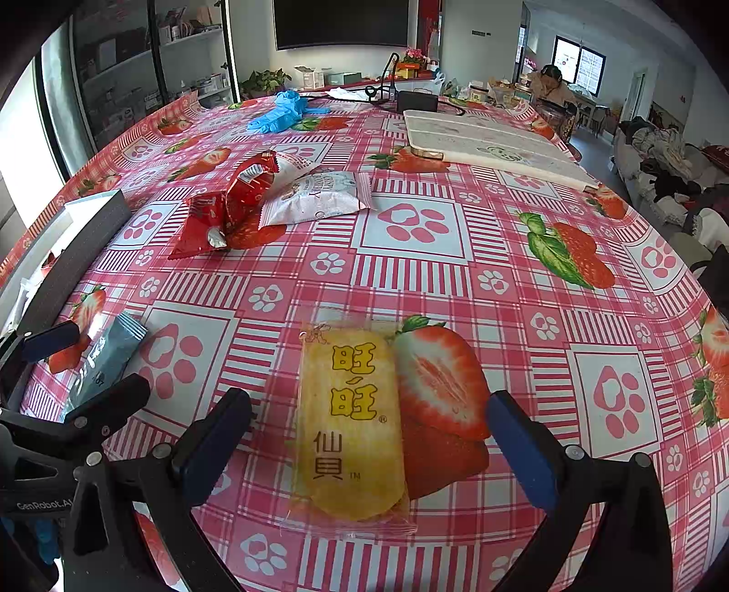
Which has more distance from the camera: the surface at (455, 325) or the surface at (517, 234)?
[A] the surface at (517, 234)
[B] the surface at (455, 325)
[A] the surface at (517, 234)
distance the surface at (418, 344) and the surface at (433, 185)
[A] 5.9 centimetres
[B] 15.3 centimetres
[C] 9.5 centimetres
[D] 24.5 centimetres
[B] 15.3 centimetres
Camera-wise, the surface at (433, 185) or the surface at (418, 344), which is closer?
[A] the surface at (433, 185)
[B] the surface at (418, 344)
[B] the surface at (418, 344)
